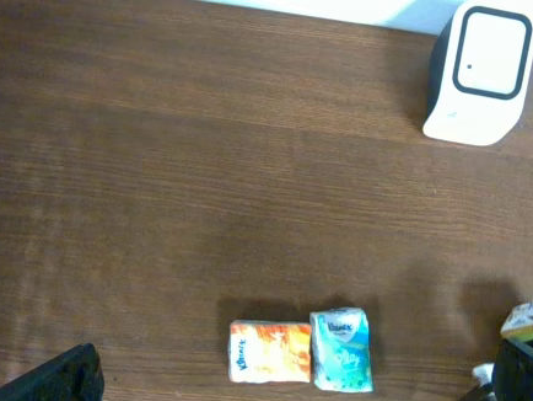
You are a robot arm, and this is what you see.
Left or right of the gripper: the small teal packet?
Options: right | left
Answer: right
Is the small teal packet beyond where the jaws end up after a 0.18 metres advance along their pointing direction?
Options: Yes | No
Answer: Yes
